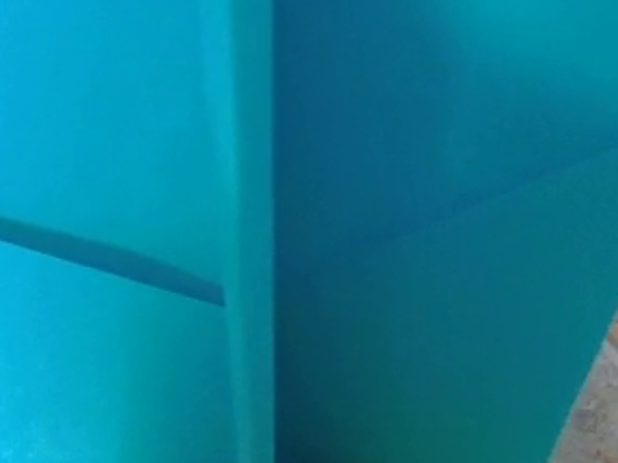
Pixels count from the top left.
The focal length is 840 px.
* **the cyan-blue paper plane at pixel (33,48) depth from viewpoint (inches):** 3.5
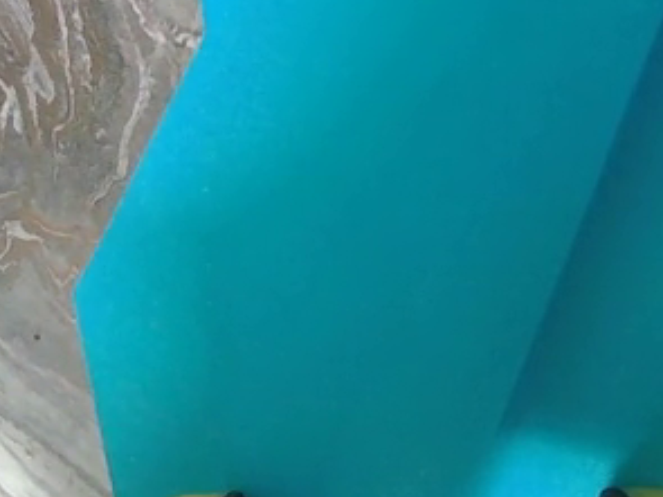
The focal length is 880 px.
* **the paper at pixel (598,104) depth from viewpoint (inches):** 3.0
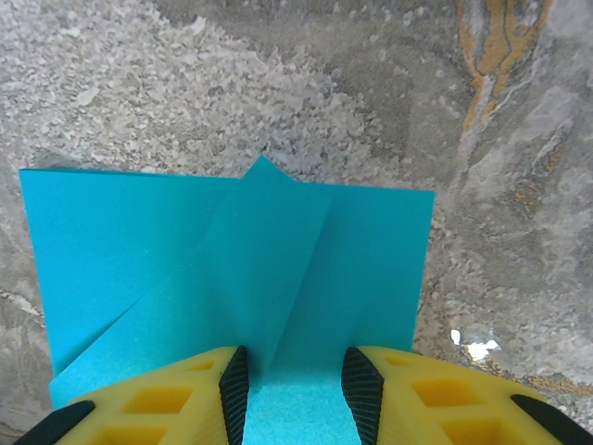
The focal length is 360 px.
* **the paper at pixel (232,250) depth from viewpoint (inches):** 3.3
